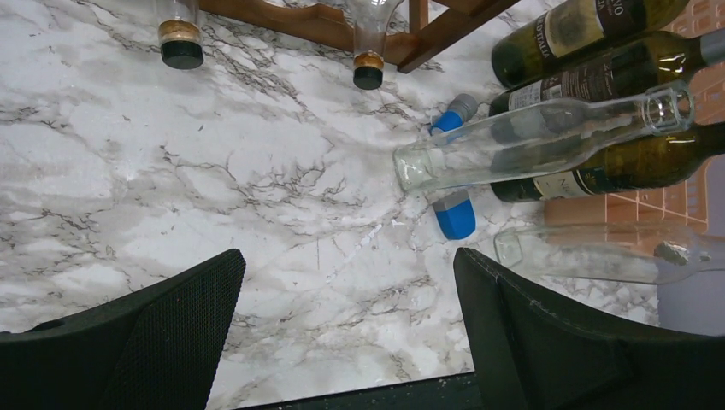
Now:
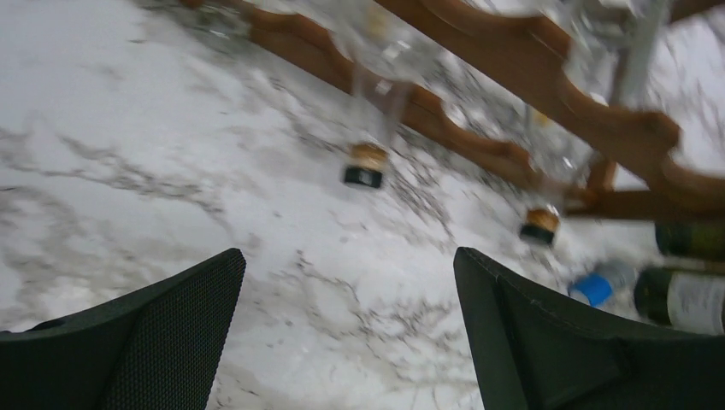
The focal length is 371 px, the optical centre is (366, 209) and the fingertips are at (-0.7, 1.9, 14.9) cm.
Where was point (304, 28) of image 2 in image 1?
out of view
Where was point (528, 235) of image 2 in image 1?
[359, 78]
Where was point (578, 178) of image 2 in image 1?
[389, 20]
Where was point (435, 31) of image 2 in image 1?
out of view
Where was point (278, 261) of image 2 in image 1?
[144, 159]
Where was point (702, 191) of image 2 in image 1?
out of view
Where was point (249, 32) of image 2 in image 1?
out of view
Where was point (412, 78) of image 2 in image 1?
out of view
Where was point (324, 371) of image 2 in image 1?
[224, 244]
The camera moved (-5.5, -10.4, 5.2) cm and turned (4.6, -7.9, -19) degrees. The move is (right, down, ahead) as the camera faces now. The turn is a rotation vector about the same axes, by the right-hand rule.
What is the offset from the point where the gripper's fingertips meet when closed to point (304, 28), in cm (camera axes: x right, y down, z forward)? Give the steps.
In image 1: out of view, so can't triangulate
Depth by eye ≈ 23.9 cm
Right of the camera = (x - centre x) × depth / focal length = (304 - 366) × 23.9 / 371 = -4.0 cm
Down from the camera = (y - centre y) × depth / focal length = (28 - 209) × 23.9 / 371 = -11.7 cm
From the fingertips = (right, down, depth) - fingertips = (-4.0, -11.7, 23.9) - (-0.7, 1.9, 14.9) = (-3.3, -13.6, 9.0) cm
Would the fingertips close on that exact spot? no
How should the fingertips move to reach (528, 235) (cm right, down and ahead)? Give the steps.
In image 1: (359, 78)
Lens distortion: small
With the camera's turn undone = (359, 78) rotated by (-4.6, 7.9, 19) degrees = (447, 122)
Disparity in y = 122 - 235 = -113 px
Pixels from centre = 122 - 209 = -87 px
Depth = (focal length × move down - pixels from centre × move ahead) / disparity = (371 × (-10.4) - (-87) × 5.2) / (-113) = (-3858.4 - (-452.4)) / (-113) = -3406 / (-113) = 30.1 cm
Right of the camera = (x - centre x) × depth / focal length = (528 - 366) × 30.1 / 371 = 13.1 cm
Down from the camera = (y - centre y) × depth / focal length = (235 - 209) × 30.1 / 371 = 2.1 cm
From the fingertips = (right, down, depth) - fingertips = (13.1, 2.1, 30.1) - (-0.7, 1.9, 14.9) = (13.8, 0.2, 15.2) cm
Would the fingertips close on that exact spot? no
